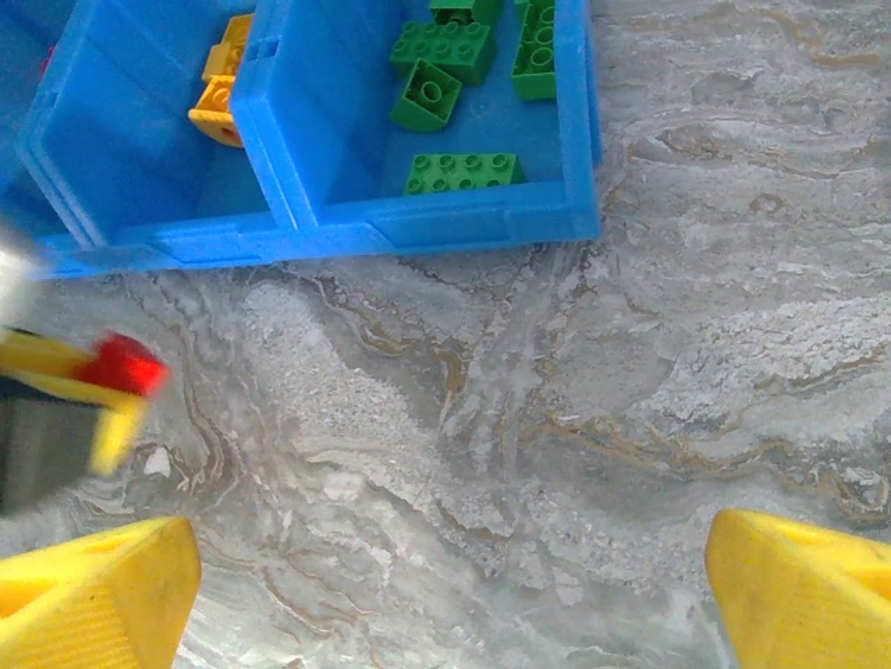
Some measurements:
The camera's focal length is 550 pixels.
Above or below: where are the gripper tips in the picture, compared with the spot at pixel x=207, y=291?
below

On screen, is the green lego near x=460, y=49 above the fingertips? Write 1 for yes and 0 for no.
1

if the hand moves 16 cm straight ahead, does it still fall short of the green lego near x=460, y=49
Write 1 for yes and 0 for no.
1

